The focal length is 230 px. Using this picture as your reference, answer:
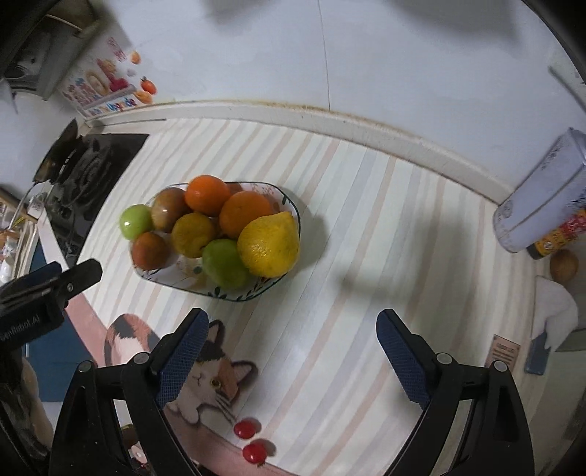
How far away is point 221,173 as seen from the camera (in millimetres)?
350

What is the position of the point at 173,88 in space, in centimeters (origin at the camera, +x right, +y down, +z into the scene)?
(-26.4, -35.8, 35.8)

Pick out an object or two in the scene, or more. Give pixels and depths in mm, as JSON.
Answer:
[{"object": "green fruit", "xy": [224, 264], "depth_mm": 235}, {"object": "plate", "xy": [289, 205], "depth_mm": 275}, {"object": "tabletop", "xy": [366, 256], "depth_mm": 268}, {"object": "lemon", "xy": [269, 244], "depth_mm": 208}]

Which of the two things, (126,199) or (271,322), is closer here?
(271,322)

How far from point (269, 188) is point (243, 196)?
47 mm

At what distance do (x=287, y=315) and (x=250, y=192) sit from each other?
0.502ft

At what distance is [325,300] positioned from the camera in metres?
0.260

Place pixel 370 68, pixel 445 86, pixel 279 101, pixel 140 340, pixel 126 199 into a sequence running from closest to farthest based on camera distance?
pixel 445 86 → pixel 370 68 → pixel 140 340 → pixel 279 101 → pixel 126 199

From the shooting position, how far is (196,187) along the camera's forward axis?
0.262 meters

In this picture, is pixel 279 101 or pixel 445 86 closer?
pixel 445 86

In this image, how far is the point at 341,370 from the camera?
22.9 centimetres

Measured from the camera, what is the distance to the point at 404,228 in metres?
0.272

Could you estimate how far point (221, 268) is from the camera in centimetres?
23.5

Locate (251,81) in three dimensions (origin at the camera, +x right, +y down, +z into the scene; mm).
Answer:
(-67, -279, 296)

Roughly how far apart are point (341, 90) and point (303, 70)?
63 mm

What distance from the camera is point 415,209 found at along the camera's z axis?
277 mm

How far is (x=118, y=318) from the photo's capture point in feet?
0.969

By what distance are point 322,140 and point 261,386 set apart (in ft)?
1.213
